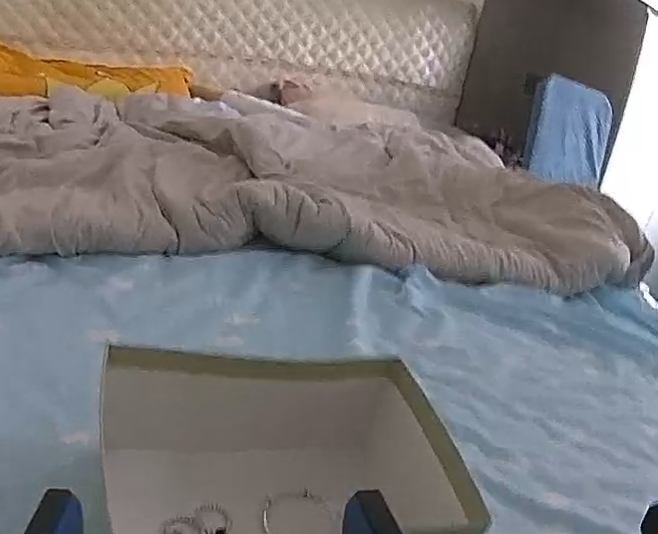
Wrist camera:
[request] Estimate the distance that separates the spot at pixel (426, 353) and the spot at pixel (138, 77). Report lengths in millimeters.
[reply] 1159 mm.
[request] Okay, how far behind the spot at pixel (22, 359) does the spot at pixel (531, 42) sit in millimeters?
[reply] 1445 mm.
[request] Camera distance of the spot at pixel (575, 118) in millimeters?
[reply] 1803 mm.
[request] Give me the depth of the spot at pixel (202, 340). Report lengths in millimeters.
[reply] 645 mm.
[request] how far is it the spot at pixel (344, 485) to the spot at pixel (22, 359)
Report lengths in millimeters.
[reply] 325 mm.
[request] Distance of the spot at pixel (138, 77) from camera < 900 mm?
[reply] Nope.
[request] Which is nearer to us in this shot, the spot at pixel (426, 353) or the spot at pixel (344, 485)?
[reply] The spot at pixel (344, 485).
